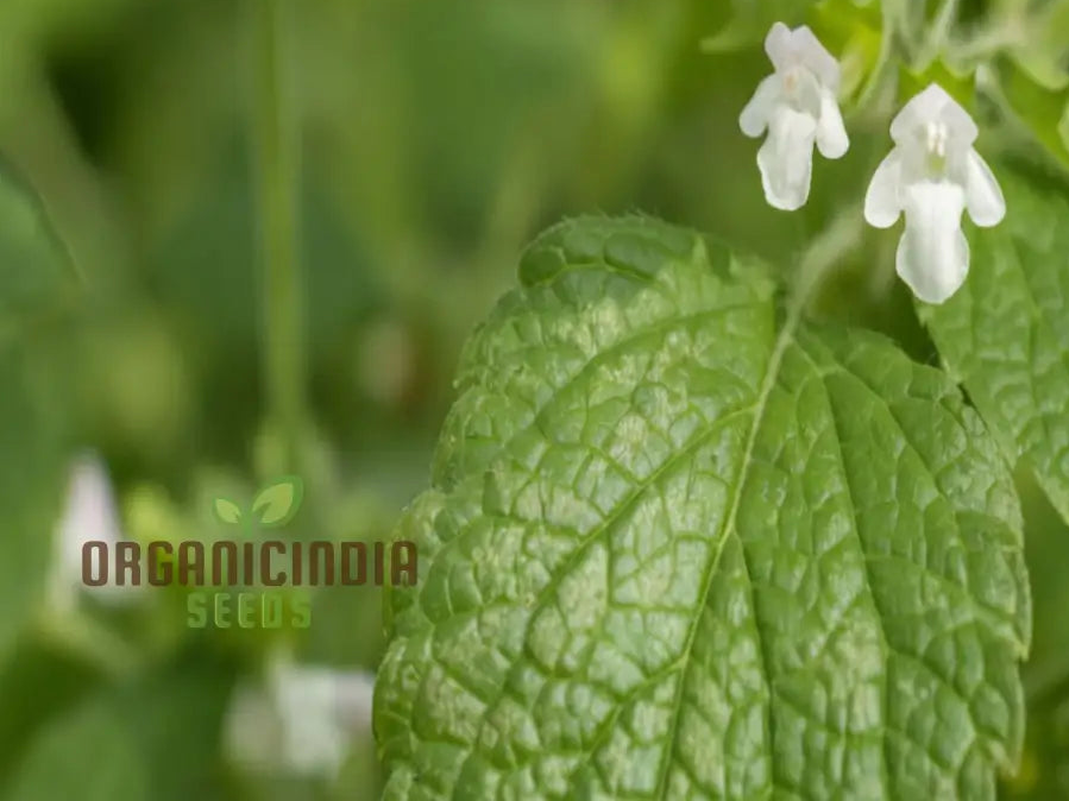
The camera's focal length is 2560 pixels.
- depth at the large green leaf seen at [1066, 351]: 16 centimetres
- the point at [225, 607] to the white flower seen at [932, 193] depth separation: 5 centimetres
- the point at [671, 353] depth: 15 centimetres
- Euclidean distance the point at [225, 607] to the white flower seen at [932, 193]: 8 centimetres
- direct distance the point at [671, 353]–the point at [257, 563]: 6 centimetres
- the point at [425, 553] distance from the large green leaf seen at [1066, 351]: 4 centimetres
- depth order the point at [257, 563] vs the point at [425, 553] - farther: The point at [257, 563]
